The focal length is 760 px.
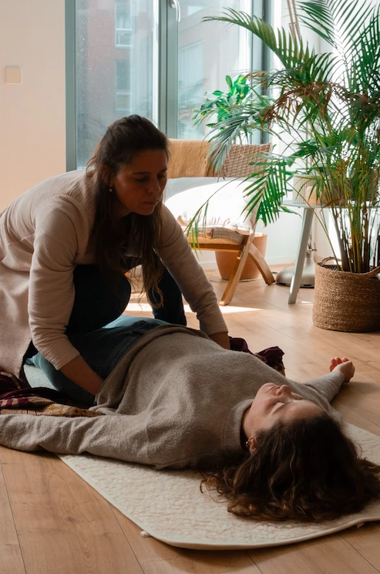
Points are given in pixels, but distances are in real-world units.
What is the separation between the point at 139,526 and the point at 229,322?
6.23 feet

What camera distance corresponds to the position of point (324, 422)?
1.54m

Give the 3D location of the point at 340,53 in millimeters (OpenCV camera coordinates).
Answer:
(814, -1262, 4106)

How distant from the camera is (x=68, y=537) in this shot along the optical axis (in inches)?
60.0

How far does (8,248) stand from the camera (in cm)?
230

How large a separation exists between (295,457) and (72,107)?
3.25 meters

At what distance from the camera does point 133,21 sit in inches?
177

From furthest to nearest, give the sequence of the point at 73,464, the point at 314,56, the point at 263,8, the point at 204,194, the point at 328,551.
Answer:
the point at 263,8 → the point at 204,194 → the point at 314,56 → the point at 73,464 → the point at 328,551

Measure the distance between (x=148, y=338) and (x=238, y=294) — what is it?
211 cm

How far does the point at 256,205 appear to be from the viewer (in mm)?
3302

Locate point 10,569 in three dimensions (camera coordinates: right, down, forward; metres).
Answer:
(-0.32, 0.51, 1.39)

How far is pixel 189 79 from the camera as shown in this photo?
4718 millimetres

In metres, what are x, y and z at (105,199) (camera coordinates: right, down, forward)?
(-0.22, -0.23, 2.00)

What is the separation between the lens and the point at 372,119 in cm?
311

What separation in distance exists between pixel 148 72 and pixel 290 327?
2058 mm

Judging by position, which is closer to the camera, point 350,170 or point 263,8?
point 350,170

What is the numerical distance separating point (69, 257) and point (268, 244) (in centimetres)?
305

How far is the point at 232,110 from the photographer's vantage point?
354 centimetres

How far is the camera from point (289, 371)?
8.82 ft

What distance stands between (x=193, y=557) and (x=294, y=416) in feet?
1.10

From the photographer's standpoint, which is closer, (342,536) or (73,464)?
(342,536)

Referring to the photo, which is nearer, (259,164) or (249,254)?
(259,164)

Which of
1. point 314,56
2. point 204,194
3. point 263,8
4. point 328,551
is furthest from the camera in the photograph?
point 263,8
